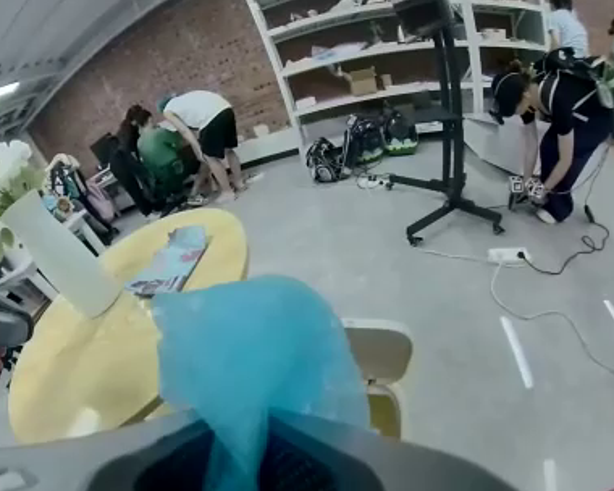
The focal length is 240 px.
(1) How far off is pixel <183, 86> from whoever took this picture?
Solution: 2.76 metres.
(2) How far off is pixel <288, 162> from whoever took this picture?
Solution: 3.16 metres.
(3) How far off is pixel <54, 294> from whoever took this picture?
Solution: 0.92 metres.
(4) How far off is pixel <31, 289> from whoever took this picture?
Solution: 1.25 metres.
